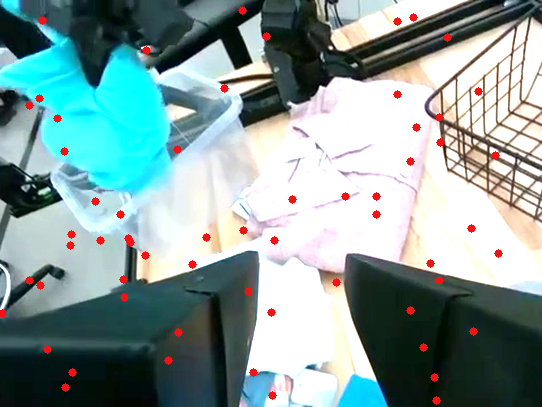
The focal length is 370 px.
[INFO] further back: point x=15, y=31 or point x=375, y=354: Point x=15, y=31
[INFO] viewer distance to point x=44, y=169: 2.515 m
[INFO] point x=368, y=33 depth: 0.706 m
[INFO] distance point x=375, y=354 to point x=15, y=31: 0.616 m
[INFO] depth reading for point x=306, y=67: 0.596 m
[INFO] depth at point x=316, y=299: 0.401 m
